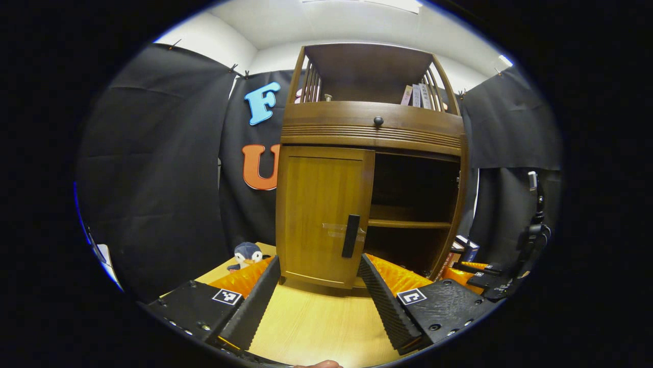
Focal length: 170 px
Quick one: depth of point (231, 91) (cm)? Round it. Answer in JSON.
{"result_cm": 84}
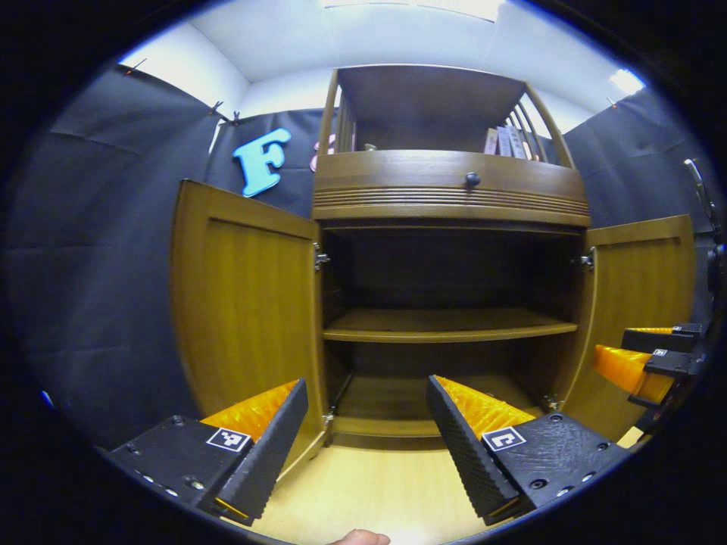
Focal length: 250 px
Quick one: depth of point (355, 174) (cm)? Round it. Answer in JSON.
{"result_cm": 39}
